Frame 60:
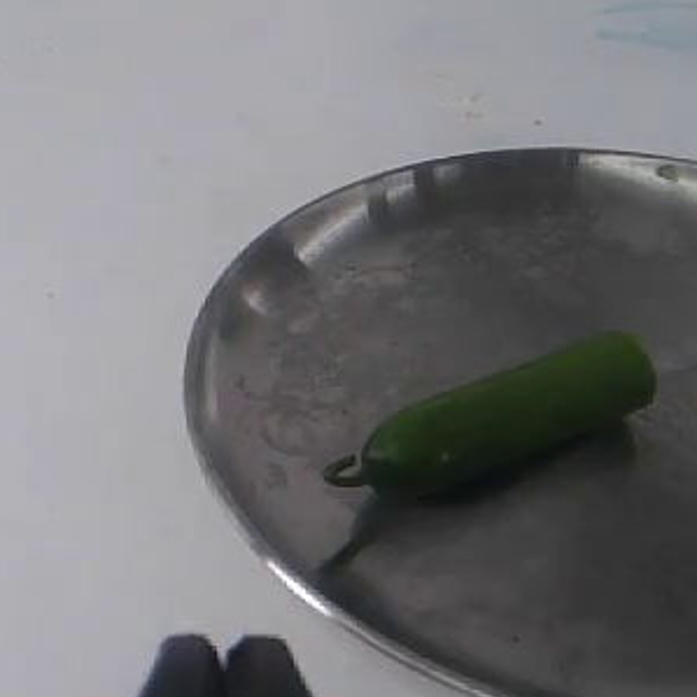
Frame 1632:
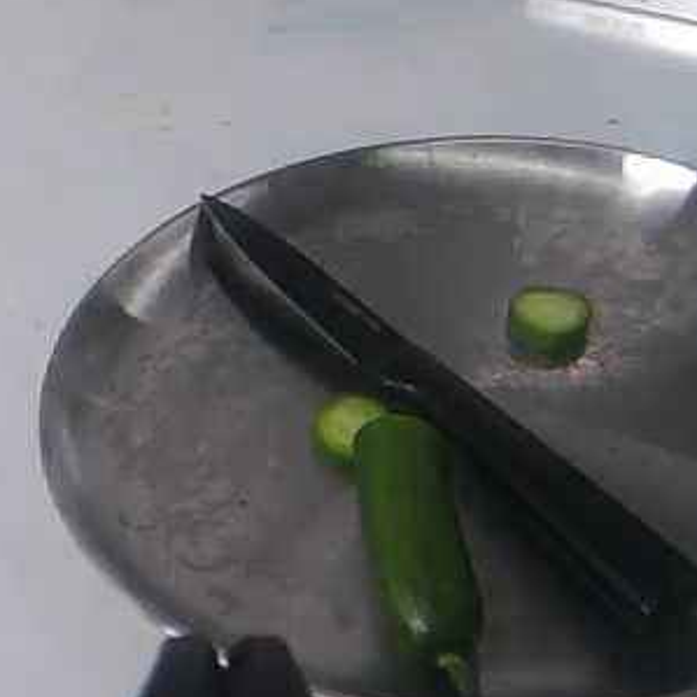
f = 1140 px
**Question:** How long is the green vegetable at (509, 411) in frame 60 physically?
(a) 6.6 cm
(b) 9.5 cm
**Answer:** (b) 9.5 cm

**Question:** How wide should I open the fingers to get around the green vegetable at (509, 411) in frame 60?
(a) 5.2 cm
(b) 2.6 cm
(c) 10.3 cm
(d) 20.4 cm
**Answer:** (b) 2.6 cm

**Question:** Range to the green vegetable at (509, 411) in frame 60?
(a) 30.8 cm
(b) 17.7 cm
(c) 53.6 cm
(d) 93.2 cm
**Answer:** (a) 30.8 cm

